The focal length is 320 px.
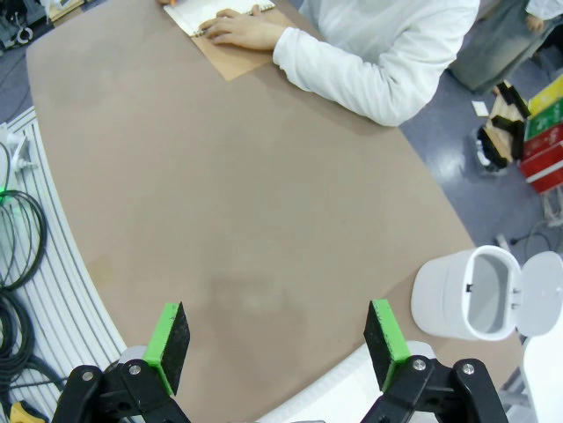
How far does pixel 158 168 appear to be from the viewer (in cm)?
48.1

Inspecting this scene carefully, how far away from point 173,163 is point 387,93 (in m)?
0.371

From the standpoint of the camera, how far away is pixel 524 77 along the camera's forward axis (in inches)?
80.66

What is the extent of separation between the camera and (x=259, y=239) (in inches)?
18.85

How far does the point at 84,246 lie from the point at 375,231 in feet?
1.538

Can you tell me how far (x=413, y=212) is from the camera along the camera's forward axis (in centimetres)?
52.9

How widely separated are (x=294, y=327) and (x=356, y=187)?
0.247 metres

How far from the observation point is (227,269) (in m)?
0.461

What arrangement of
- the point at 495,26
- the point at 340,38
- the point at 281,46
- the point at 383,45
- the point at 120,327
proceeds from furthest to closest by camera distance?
the point at 495,26
the point at 340,38
the point at 383,45
the point at 281,46
the point at 120,327

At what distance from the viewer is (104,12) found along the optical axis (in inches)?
21.51

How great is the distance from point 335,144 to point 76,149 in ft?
1.488

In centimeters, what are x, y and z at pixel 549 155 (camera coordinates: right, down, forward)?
(166.7, -40.9, 146.8)

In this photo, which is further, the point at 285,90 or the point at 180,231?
the point at 285,90

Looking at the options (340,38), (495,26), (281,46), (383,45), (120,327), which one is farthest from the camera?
(495,26)

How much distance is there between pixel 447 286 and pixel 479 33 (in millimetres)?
1922

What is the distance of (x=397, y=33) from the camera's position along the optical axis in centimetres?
50.3

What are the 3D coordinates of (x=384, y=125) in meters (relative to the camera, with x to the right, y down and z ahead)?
(0.192, -0.179, 0.563)

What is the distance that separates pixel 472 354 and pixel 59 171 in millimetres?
806

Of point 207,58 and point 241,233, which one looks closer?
point 241,233

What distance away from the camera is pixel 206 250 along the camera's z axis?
0.463 meters

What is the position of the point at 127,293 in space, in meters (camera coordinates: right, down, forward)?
(-0.229, 0.108, 0.430)

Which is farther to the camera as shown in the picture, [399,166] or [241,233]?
[399,166]

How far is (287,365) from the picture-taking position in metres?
0.439
